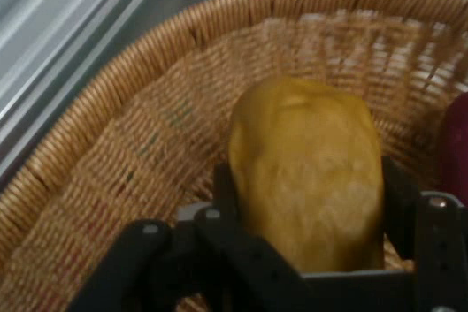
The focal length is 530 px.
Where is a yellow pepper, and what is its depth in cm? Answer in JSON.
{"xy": [305, 148], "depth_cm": 15.9}
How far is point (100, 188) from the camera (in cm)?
28.3
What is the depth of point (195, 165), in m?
0.29
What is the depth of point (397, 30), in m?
0.28
